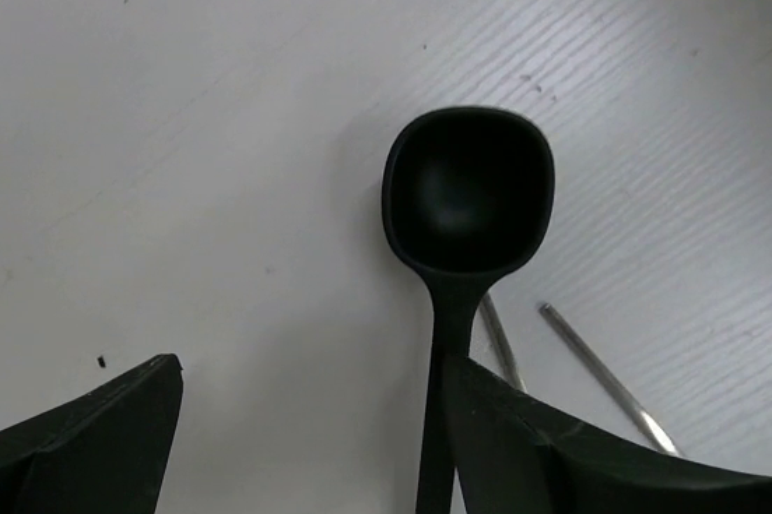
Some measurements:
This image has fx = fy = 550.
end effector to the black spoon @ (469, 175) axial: 1.8in
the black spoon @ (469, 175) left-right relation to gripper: right
